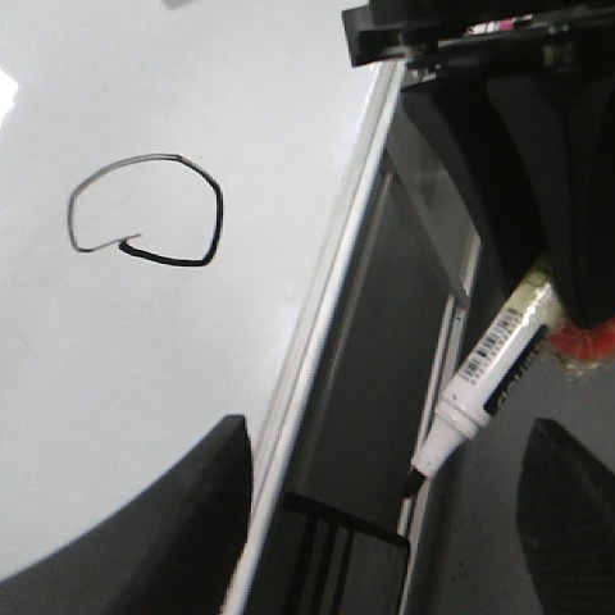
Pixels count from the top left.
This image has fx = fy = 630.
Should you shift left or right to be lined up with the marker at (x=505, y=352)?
right
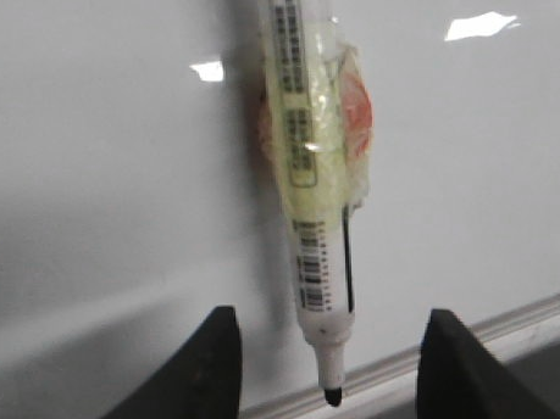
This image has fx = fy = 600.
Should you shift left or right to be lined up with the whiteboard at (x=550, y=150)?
right
